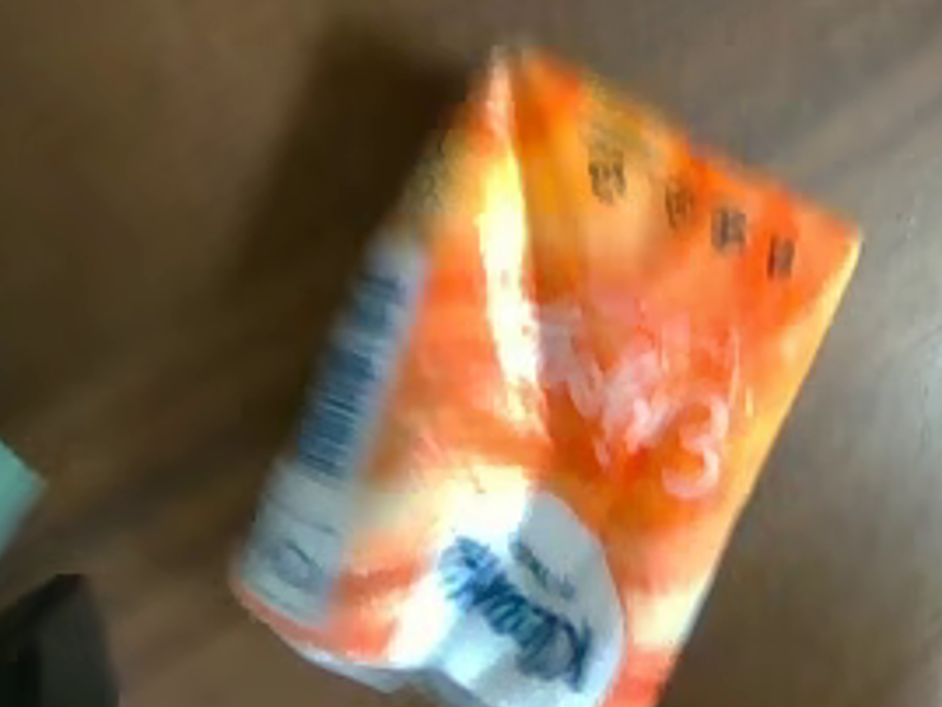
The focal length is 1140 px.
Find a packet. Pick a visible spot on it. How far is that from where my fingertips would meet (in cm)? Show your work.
Where the fingertips would meet: pixel (573, 632), depth ~ 9.5 cm
Packet: pixel (583, 327), depth ~ 13.6 cm
Ahead = object depth - fingertip depth = 13.6 - 9.5 = 4.1 cm
Right of the fingertips ~ 0.1 cm
Down from the fingertips ~ -2.2 cm
Total distance = sqrt(ahead**2 + right**2 + down**2) = sqrt(4.1**2 + 0.1**2 + (-2.2)**2) = 4.7 cm
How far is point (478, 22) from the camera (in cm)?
16.1
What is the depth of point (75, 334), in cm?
14.9
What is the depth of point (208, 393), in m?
0.15
